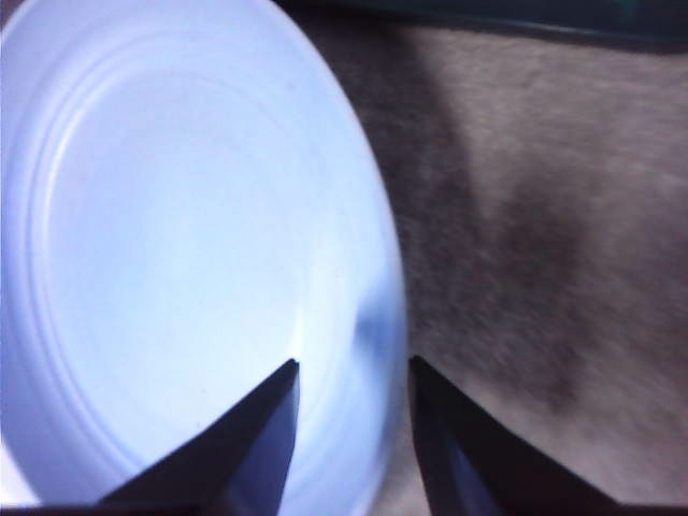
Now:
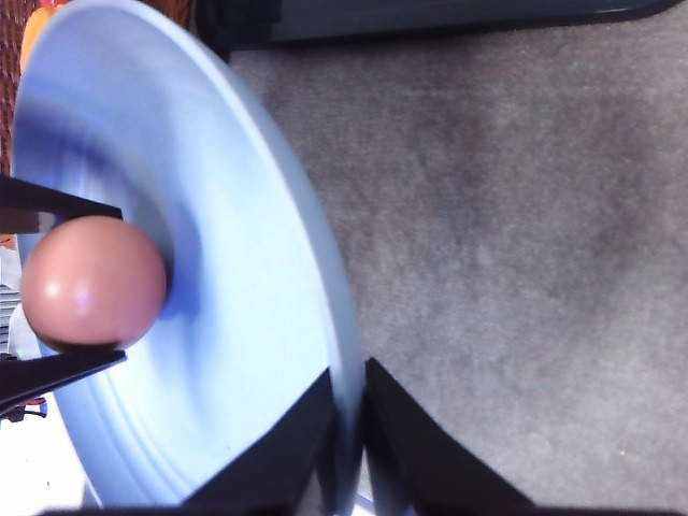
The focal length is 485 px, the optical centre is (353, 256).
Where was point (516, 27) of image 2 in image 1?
[472, 27]
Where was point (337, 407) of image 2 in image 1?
on the gripper
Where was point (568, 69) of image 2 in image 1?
[545, 114]
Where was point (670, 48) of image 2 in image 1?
out of view
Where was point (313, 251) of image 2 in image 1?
moved
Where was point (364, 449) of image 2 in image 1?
on the gripper
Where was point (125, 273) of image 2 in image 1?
out of view
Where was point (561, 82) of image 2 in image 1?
[532, 134]
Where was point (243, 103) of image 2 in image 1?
moved
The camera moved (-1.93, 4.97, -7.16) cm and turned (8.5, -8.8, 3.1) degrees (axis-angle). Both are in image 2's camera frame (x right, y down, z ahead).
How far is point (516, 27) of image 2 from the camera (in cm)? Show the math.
Same point in image 1: (472, 27)
Lens distortion: small
Corrected for the turn = (472, 27) rotated by (-8.5, 8.8, -3.1) degrees = (534, 93)
Disparity in y = 93 - 27 = 66 px
Pixels from centre = 93 - 256 = -163 px
Depth = (focal length · move down - pixels from centre · move ahead) / disparity = (485 · 4.97 - (-163) · (-7.16)) / 66 = (2410.45 - 1167.08) / 66 = 1243.37 / 66 = 18.8 cm
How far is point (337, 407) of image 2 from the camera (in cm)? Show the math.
Same point in image 1: it moves with the camera, so can't triangulate
Estimated depth ≈ 9.7 cm
